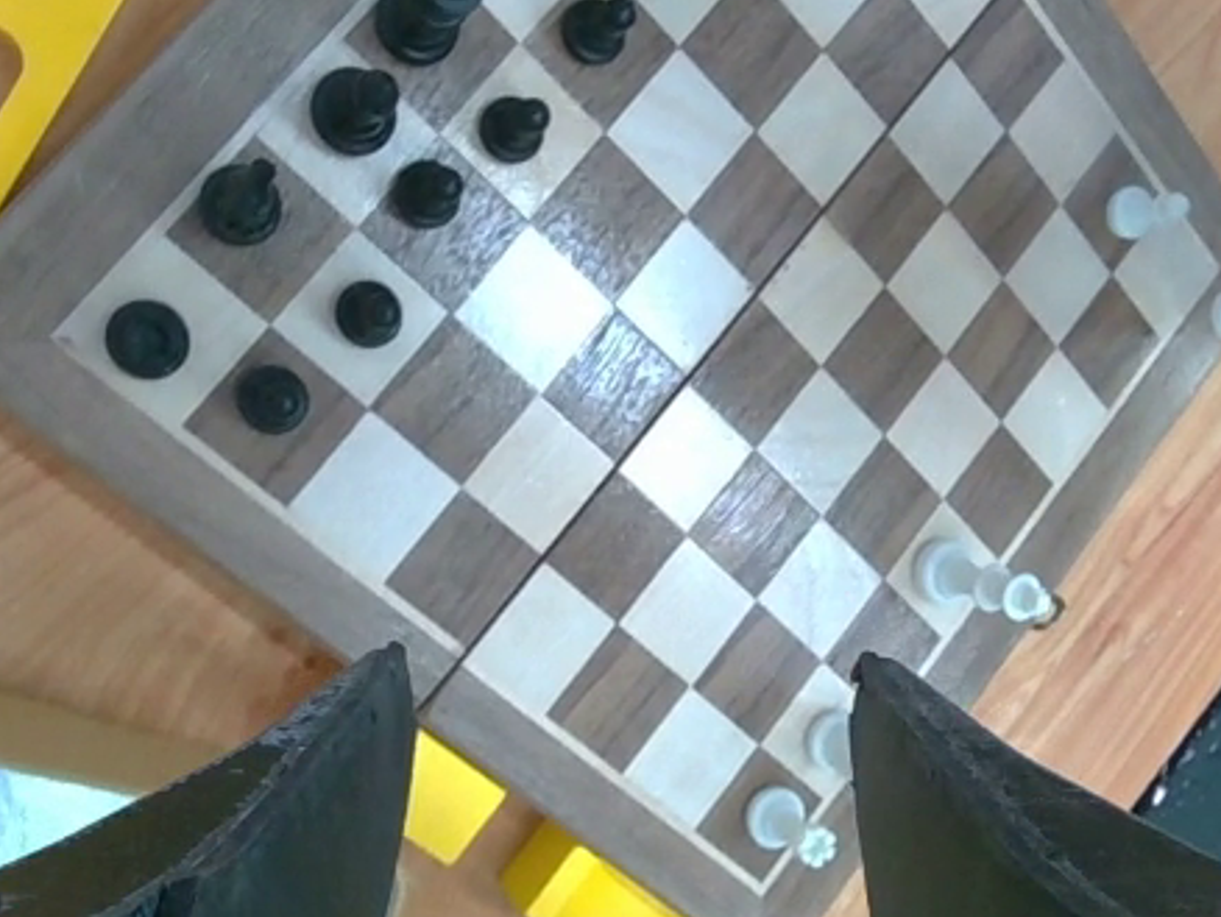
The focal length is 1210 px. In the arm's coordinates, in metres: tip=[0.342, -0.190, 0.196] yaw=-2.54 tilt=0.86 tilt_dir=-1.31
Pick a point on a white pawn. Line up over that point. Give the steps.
White pawn: pixel (954, 578)
Where the gripper would land: (394, 543)
Error right in the picture ≈ 0.162 m
Error up in the picture ≈ -0.014 m
Picture right, in the arm's axes = (cos(yaw), sin(yaw)) = (cos(-2.54), sin(-2.54)) = (-0.824, -0.566)
Picture up, in the arm's axes = (-sin(yaw), cos(yaw)) = (0.566, -0.824)
Move = error right × picture right + error up × picture up = 0.162 × (-0.824, -0.566) + (-0.014) × (0.566, -0.824) = (-0.141, -0.080) m
New position = tip + move = (0.342, -0.190) + (-0.141, -0.080) = (0.201, -0.270) m
Length of the move = √((-0.141)² + (-0.080)²) = 0.162 m
Lined up to begin with (within 0.02 m)? 0.162 ≥ 0.02, so no
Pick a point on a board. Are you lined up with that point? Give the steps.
Board: pixel (790, 344)
Where the gripper would land: (394, 543)
Error right in the picture ≈ 0.109 m
Error up in the picture ≈ 0.053 m
Picture right, in the arm's axes = (cos(yaw), sin(yaw)) = (cos(-2.54), sin(-2.54)) = (-0.824, -0.566)
Picture up, in the arm's axes = (-sin(yaw), cos(yaw)) = (0.566, -0.824)
Move = error right × picture right + error up × picture up = 0.109 × (-0.824, -0.566) + 0.053 × (0.566, -0.824) = (-0.060, -0.105) m
New position = tip + move = (0.342, -0.190) + (-0.060, -0.105) = (0.282, -0.295) m
Length of the move = √((-0.060)² + (-0.105)²) = 0.121 m
Lined up (within 0.02 m)? 0.121 ≥ 0.02, so no
